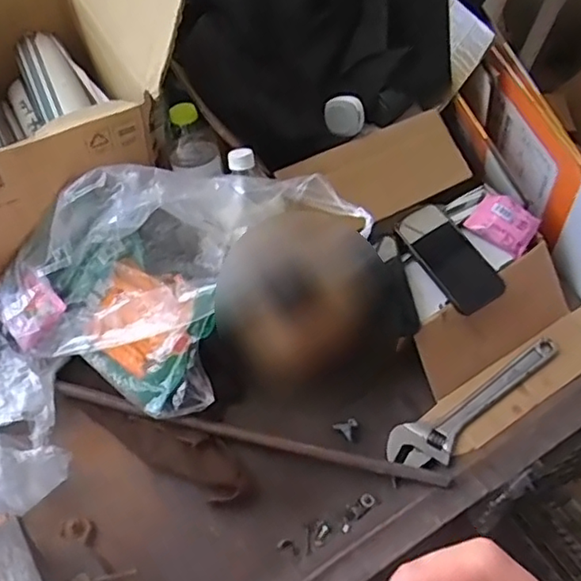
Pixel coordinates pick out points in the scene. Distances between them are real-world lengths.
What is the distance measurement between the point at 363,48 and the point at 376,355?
468 mm

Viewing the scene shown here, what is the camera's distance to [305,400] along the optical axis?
2.530 feet

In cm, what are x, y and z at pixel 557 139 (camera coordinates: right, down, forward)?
(38.6, -21.8, 85.6)

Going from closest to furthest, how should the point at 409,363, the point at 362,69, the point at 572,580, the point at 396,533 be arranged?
the point at 396,533, the point at 409,363, the point at 362,69, the point at 572,580

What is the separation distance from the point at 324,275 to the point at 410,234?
15.1cm

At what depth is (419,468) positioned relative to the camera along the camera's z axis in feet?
2.442

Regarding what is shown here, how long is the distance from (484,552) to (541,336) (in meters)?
0.687

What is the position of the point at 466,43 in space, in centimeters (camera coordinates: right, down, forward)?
(26.6, -37.4, 89.5)

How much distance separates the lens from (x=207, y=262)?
71.9cm

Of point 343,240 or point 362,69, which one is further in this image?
point 362,69

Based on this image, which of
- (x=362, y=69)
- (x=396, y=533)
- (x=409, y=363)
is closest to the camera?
(x=396, y=533)

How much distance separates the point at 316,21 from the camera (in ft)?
2.887

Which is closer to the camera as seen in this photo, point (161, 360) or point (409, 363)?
point (161, 360)

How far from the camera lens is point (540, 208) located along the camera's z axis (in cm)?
94.1

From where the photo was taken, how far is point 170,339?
0.710 m

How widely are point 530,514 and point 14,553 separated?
3.357 feet

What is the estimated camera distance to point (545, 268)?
87.1 cm

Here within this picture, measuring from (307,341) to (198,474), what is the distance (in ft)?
0.692

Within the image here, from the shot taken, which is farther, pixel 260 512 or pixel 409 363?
pixel 409 363

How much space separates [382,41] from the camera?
89.4 centimetres

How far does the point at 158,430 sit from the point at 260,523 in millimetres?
168

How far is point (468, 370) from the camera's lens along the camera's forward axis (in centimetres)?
81.6

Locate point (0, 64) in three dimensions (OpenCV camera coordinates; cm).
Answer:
(-41.4, -32.3, 84.5)
